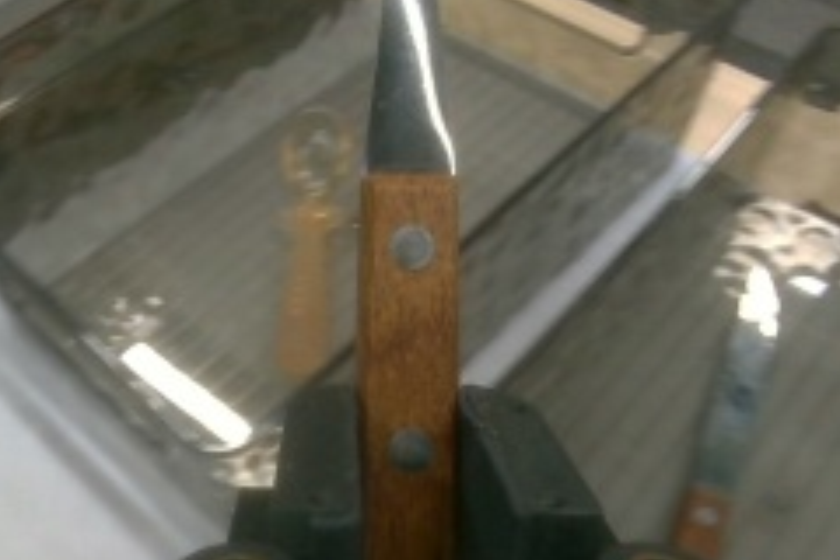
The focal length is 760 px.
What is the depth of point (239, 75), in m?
0.341
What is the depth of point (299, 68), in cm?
35.4
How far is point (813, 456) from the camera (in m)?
0.256
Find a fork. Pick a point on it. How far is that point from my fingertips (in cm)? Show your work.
Where the fingertips would meet: pixel (398, 440), depth ≈ 11.2 cm
Fork: pixel (407, 327), depth ≈ 8.5 cm
Forward = object depth − fingertip depth = 8.5 − 11.2 = -2.7 cm
Right of the fingertips ≈ -0.1 cm
Down from the fingertips ≈ -1.4 cm
Straight-line distance = √(forward² + right² + down²) = √((-2.7)² + (-0.1)² + (-1.4)²) = 3.0 cm
